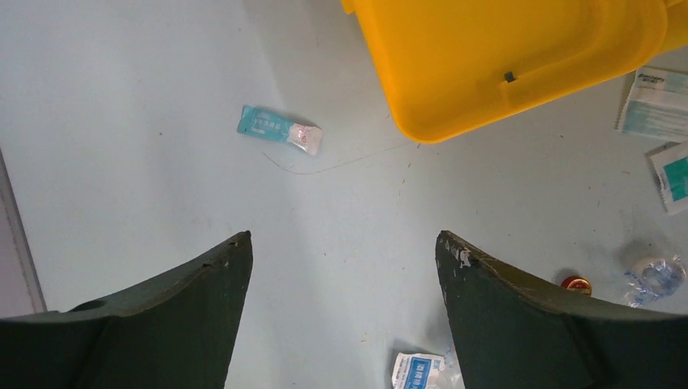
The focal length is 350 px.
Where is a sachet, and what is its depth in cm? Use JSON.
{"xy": [279, 130], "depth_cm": 30.3}
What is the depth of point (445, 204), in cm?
31.8
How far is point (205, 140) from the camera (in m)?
0.312
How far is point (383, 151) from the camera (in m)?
0.314
